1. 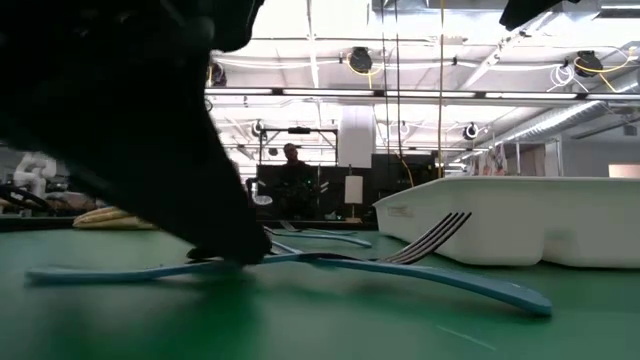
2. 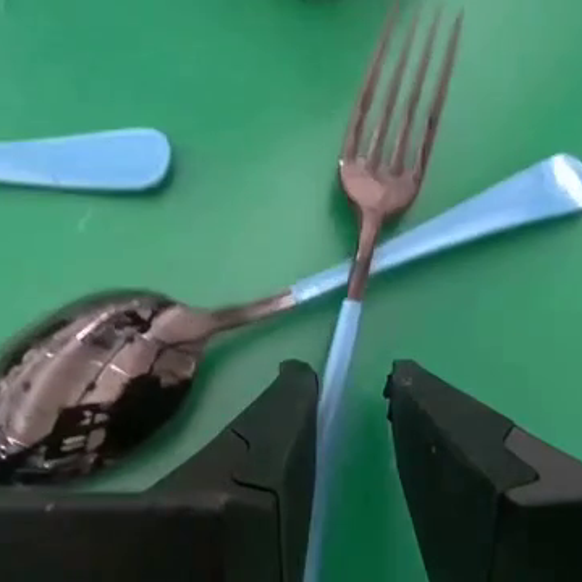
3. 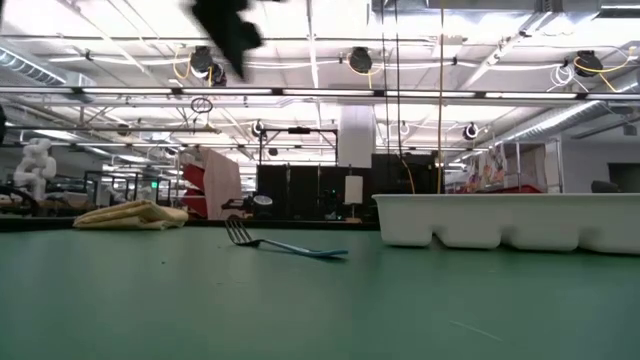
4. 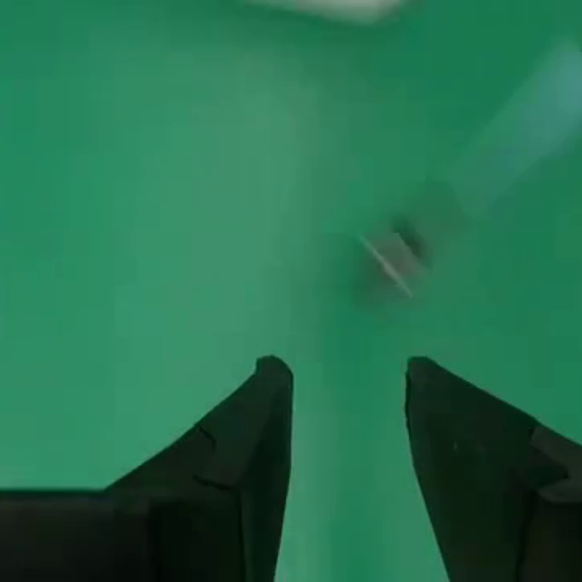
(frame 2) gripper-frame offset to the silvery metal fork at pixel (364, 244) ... Right: 0.5 cm, up: 2.5 cm and forward: 2.1 cm.
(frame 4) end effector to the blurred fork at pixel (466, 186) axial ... 19.1 cm.
